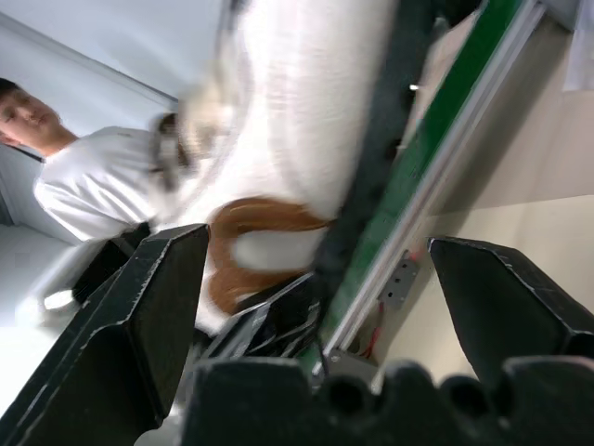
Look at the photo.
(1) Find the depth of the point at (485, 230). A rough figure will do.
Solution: 34cm.
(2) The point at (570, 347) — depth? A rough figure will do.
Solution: 6cm.
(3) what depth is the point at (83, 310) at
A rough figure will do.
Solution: 6cm.
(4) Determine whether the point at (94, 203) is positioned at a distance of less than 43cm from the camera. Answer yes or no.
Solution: No.
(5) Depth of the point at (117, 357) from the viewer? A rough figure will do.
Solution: 6cm.
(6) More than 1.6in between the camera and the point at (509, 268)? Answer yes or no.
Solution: Yes.
